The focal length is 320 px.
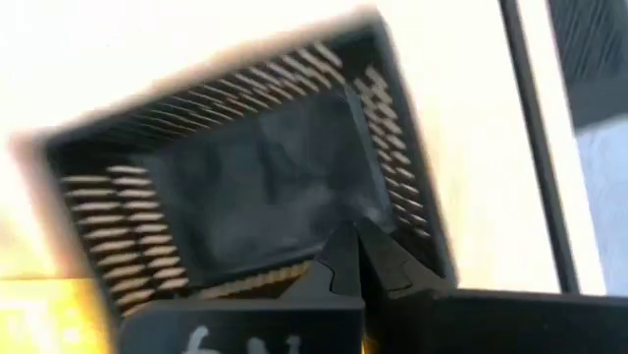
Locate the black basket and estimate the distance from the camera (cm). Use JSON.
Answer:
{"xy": [265, 187], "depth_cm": 21.5}

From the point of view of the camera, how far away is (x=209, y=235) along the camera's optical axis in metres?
0.23

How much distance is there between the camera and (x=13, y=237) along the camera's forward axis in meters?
0.26

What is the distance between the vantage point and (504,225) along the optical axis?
0.605 feet

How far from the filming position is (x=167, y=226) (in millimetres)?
229

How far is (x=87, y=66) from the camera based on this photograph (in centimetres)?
22.9

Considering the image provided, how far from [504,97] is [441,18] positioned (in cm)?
5.5

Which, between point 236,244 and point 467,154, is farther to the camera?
point 236,244

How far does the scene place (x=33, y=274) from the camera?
0.26 m

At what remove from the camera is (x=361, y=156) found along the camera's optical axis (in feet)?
0.67

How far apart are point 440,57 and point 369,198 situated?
0.300 ft

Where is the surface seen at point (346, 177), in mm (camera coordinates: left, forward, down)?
(-18, 206, 0)

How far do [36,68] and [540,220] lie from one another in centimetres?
35.6

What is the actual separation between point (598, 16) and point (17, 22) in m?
0.64

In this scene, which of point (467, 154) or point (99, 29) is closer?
point (467, 154)

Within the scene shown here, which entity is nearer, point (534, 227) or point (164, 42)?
point (534, 227)

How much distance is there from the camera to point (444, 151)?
7.15 inches

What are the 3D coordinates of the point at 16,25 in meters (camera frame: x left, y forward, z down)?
(0.218, 0.229, -0.110)
